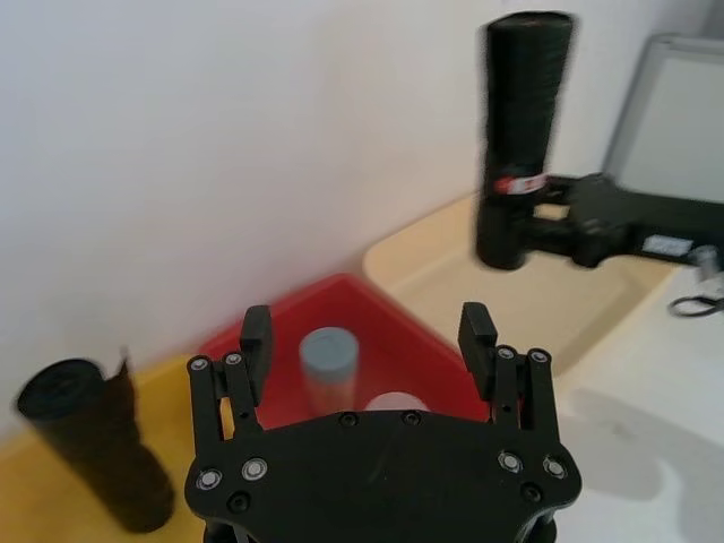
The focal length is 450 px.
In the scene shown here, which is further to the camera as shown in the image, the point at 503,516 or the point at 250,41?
the point at 250,41

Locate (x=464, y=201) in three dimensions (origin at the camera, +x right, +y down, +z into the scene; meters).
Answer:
(0.147, -0.101, 0.633)

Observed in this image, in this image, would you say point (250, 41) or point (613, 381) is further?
point (613, 381)

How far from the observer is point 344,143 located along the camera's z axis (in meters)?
0.465

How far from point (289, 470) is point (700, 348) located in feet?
2.089

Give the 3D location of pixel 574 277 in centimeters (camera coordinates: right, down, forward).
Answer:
(30.2, 0.6, 62.9)

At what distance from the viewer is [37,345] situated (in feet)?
1.088

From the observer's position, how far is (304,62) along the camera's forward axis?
0.391 m

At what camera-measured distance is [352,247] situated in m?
0.550

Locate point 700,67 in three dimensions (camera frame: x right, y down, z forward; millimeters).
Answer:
(603, -366, 783)

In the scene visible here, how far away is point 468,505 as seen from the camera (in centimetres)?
10.6

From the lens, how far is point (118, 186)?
1.068 ft

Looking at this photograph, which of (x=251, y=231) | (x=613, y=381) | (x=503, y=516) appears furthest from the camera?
(x=613, y=381)

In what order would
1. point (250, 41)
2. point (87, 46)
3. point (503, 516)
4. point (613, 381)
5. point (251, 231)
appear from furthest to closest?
1. point (613, 381)
2. point (251, 231)
3. point (250, 41)
4. point (87, 46)
5. point (503, 516)

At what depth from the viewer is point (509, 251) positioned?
28.8 cm

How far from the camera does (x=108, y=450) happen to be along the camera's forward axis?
28.1cm

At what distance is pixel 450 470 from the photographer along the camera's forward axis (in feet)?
0.374

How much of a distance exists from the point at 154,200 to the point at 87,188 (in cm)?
4.9

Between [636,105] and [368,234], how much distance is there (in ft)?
2.242

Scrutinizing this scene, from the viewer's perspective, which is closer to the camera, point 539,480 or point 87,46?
point 539,480

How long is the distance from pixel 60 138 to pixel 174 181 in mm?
84

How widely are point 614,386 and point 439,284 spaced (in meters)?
0.242

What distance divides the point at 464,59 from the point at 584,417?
43.0 centimetres
